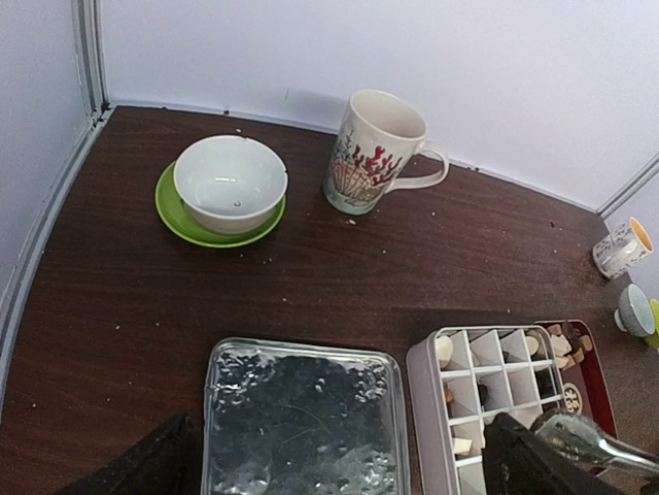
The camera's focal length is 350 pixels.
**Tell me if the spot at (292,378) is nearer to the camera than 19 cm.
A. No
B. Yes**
A

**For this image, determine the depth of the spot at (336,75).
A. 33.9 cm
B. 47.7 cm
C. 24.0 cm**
B

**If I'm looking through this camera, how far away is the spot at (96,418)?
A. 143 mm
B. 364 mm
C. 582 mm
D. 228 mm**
D

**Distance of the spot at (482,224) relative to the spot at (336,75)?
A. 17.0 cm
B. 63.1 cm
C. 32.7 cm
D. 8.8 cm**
C

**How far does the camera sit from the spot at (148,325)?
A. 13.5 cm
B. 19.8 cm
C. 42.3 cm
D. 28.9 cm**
D

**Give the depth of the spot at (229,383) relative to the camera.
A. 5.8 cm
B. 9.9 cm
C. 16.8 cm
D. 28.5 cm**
D

